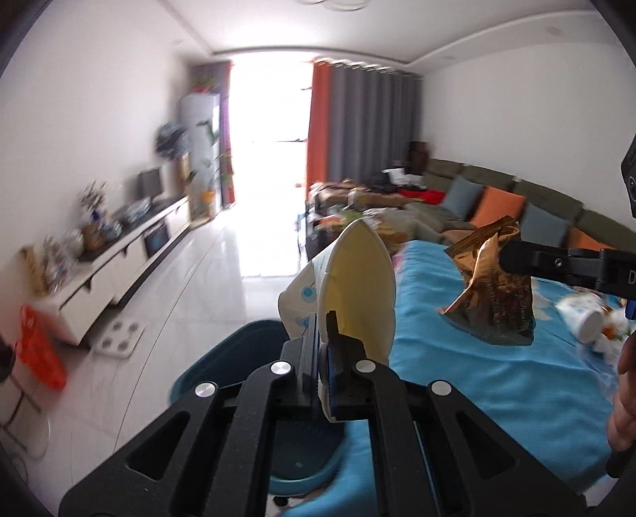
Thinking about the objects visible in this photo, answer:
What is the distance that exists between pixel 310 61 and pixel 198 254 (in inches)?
126.42

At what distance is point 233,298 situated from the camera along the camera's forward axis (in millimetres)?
1508

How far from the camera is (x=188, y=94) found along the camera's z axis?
8.305 ft

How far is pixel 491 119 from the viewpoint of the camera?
1.891 meters

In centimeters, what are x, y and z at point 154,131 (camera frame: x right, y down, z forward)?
(-188.1, -142.2, 203.3)

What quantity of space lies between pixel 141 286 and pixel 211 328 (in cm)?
83.5

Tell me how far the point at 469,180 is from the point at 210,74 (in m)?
3.732

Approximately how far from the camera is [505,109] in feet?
5.354

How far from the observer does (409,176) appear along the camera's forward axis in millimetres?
2950

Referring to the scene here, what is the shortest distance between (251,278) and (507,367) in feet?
5.693

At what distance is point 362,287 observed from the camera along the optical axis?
11.9cm

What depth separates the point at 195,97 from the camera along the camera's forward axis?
2433 mm

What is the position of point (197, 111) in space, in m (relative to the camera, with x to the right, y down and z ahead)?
(-1.631, -1.935, 2.519)

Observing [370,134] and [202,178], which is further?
[370,134]

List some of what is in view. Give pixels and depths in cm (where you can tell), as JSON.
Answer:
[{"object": "teal chair", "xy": [238, 358], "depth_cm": 29.8}, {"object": "sofa", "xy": [516, 206], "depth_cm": 141.4}, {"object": "white paper cup", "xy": [353, 290], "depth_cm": 11.7}, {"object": "blue tablecloth", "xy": [457, 378], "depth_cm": 17.5}, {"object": "low white cabinet", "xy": [119, 254], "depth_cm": 122.6}, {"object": "orange bag", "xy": [40, 350]}]

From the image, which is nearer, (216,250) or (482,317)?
(482,317)

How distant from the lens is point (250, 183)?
12.222 feet

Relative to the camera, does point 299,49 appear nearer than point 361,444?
No
